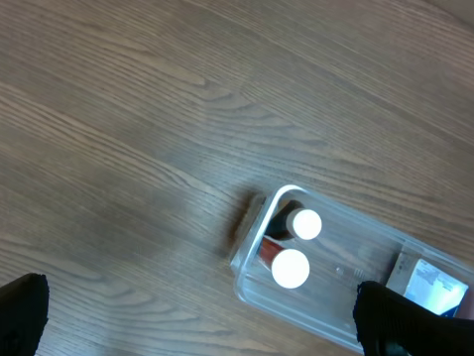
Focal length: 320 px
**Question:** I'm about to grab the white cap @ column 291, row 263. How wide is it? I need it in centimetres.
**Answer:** Roughly 3.4 cm.

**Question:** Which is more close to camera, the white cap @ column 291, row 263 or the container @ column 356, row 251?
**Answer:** The white cap.

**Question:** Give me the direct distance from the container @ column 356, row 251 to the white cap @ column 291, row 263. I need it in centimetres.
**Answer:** Roughly 20.7 cm.

